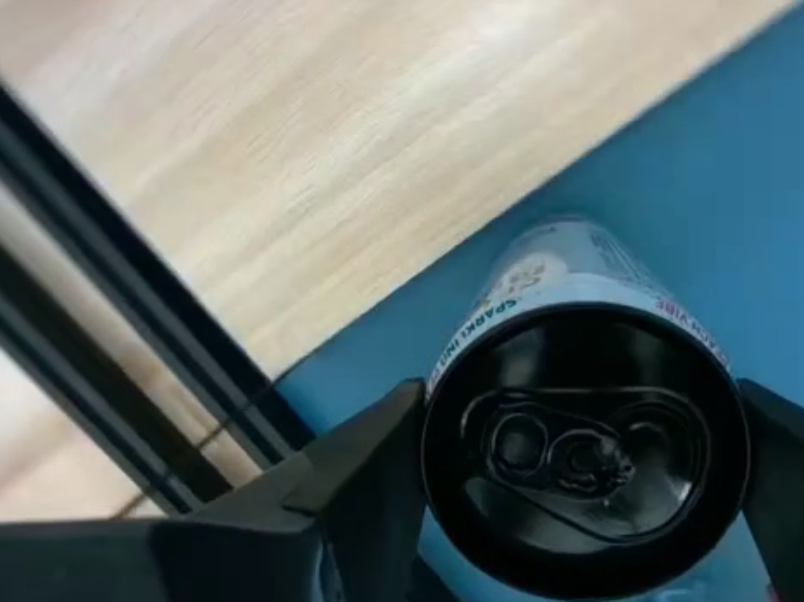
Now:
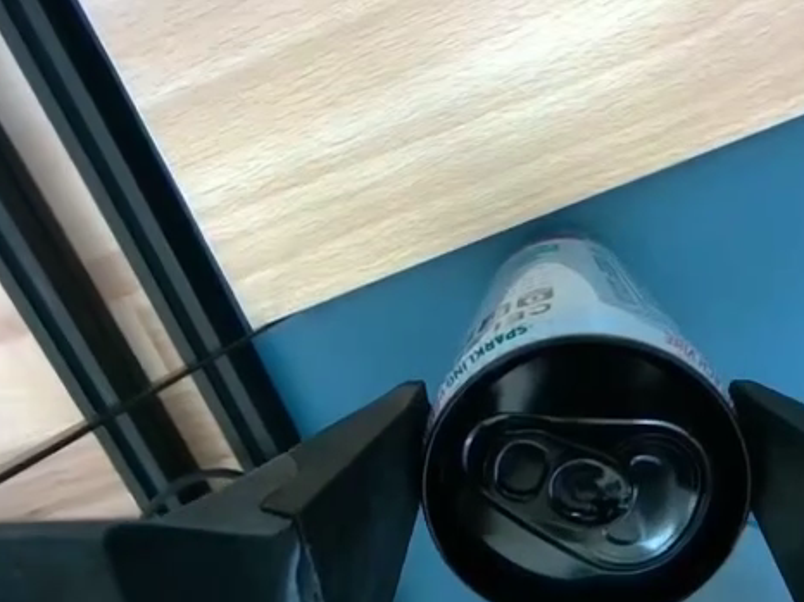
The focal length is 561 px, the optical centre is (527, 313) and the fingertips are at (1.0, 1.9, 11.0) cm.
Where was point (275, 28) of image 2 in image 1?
[218, 103]
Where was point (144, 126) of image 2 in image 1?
[131, 221]
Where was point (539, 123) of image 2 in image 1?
[482, 125]
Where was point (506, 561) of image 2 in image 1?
[510, 531]
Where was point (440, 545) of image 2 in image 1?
[442, 523]
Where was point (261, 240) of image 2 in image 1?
[258, 297]
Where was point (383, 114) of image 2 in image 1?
[335, 155]
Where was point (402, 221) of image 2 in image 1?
[381, 247]
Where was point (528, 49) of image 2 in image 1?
[462, 51]
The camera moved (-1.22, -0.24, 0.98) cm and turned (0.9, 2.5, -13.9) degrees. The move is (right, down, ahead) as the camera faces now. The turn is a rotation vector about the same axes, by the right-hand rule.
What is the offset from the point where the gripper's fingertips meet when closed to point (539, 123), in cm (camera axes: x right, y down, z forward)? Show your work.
In image 1: (482, 125)
Lens distortion: small
With the camera's turn undone = (482, 125) rotated by (-0.9, -2.5, 13.9) degrees = (503, 126)
Parallax in x = 503 - 539 = -36 px
Pixels from centre = 503 - 527 = -24 px
Depth = (focal length * move right - pixels from centre * move ahead) / parallax = (561 * (-1.22) - (-24) * 0.98) / (-36) = (-684.42 - (-23.52)) / (-36) = -660.9 / (-36) = 18.4 cm
Right of the camera = (x - centre x) * depth / focal length = (539 - 527) * 18.4 / 561 = 0.4 cm
Down from the camera = (y - centre y) * depth / focal length = (123 - 313) * 18.4 / 561 = -6.2 cm
From the fingertips = (right, down, depth) - fingertips = (0.4, -6.2, 18.4) - (1.0, 1.9, 11.0) = (-0.6, -8.1, 7.4) cm
Is that point where the fingertips would close? no
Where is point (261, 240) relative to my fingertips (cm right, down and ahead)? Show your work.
In image 1: (258, 297)
Lens distortion: small
With the camera's turn undone = (258, 297) rotated by (-0.9, -2.5, 13.9) degrees = (239, 237)
Parallax in x = 239 - 261 = -22 px
Pixels from centre = 239 - 527 = -288 px
Depth = (focal length * move right - pixels from centre * move ahead) / parallax = (561 * (-1.22) - (-288) * 0.98) / (-22) = (-684.42 - (-282.24)) / (-22) = -402.18 / (-22) = 18.3 cm
Right of the camera = (x - centre x) * depth / focal length = (261 - 527) * 18.3 / 561 = -8.7 cm
Down from the camera = (y - centre y) * depth / focal length = (240 - 313) * 18.3 / 561 = -2.4 cm
From the fingertips = (right, down, depth) - fingertips = (-8.7, -2.4, 18.3) - (1.0, 1.9, 11.0) = (-9.7, -4.3, 7.3) cm
Is that point where the fingertips would close? no
